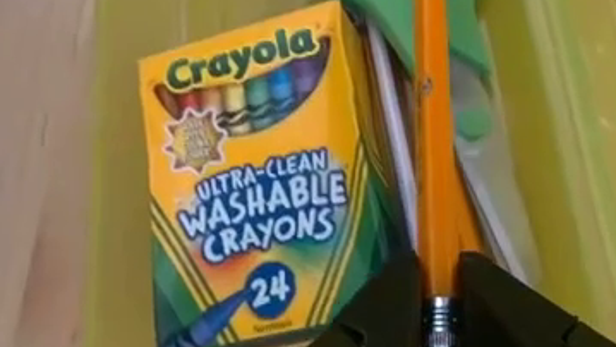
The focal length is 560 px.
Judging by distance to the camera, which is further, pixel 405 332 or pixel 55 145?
pixel 55 145

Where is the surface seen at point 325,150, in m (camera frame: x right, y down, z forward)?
(0.006, -0.007, 0.165)

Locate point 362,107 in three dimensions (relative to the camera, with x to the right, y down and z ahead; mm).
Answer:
(17, -20, 172)

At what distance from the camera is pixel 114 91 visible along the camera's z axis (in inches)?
7.53

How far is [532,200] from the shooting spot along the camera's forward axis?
162mm

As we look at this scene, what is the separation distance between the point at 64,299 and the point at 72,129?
0.217ft

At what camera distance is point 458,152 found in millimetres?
164

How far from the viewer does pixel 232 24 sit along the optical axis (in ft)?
0.723

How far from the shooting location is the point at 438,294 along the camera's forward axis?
0.316 ft

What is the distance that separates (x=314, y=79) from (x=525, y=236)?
0.078m

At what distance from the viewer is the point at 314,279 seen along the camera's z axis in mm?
153

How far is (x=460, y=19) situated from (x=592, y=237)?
77 mm

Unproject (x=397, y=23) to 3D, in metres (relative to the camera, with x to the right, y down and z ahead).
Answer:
(0.029, -0.048, 0.176)

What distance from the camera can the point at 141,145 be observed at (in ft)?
0.610

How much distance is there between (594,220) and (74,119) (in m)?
0.196

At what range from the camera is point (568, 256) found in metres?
0.156

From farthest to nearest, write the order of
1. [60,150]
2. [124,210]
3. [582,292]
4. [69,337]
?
[60,150] → [69,337] → [124,210] → [582,292]

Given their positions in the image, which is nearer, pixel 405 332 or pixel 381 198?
pixel 405 332

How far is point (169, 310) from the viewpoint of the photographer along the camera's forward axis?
164 millimetres

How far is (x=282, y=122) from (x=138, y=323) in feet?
0.229

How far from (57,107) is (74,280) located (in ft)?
0.236

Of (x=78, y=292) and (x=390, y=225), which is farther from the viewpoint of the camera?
(x=78, y=292)

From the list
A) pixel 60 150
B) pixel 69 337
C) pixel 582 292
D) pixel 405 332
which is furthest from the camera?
pixel 60 150
